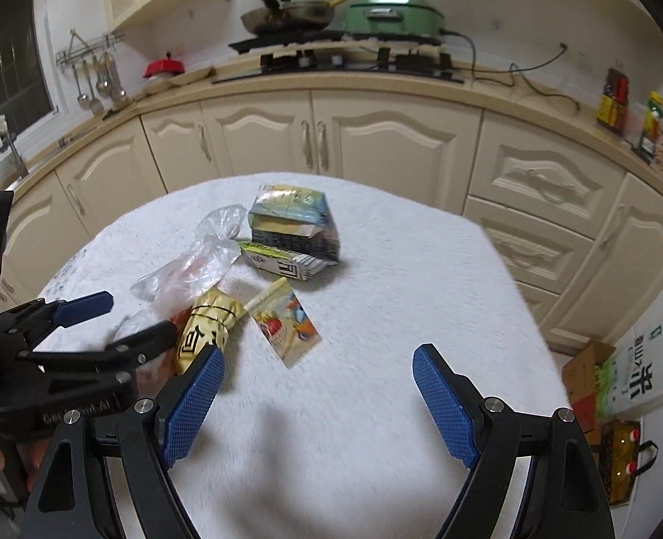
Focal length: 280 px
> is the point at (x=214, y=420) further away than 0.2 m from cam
no
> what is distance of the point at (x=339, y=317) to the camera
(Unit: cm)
Approximately 18.0 cm.
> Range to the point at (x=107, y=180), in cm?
Its depth is about 80.0 cm.
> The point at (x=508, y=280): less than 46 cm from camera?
yes
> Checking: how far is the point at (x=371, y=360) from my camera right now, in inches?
The camera is 6.2 in from the point at (x=371, y=360).
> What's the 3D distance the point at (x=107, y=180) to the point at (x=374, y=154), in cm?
About 99.8 cm apart.
